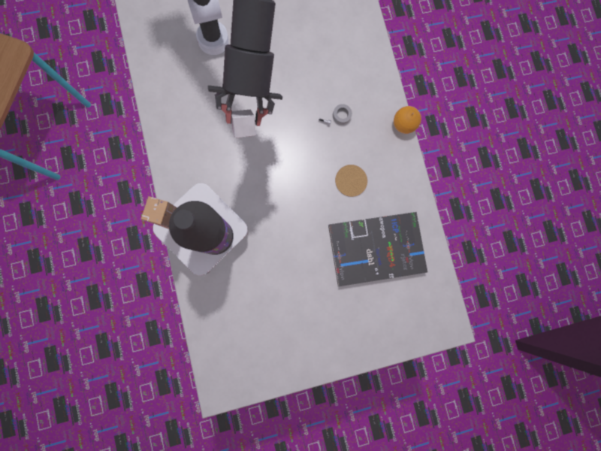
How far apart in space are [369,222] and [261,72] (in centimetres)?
52.5

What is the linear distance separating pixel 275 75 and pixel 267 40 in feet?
1.601

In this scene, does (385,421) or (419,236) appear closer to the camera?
(419,236)

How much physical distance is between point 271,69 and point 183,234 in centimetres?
29.9

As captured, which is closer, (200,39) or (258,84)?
(258,84)

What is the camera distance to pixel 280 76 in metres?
1.021

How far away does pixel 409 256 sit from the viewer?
0.966m

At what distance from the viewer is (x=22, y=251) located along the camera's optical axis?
169.1 centimetres

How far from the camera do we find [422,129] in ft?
6.239

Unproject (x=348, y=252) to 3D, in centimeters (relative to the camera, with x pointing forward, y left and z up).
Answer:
(95.6, -12.4, -6.9)

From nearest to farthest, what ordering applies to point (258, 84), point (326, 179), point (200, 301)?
point (258, 84)
point (200, 301)
point (326, 179)

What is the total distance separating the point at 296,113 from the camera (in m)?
1.012

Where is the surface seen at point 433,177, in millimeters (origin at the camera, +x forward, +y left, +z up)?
(1876, -676, 243)

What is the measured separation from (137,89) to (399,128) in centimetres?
71.0

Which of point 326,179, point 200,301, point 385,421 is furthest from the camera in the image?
point 385,421

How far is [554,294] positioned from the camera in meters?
1.851

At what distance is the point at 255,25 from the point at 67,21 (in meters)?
1.851

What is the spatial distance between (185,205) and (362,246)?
495mm

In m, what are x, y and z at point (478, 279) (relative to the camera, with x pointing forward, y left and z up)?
(1.832, -0.888, -0.271)

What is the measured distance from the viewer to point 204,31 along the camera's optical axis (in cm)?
94.2

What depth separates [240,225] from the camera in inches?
34.85

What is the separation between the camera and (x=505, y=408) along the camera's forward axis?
5.802 ft
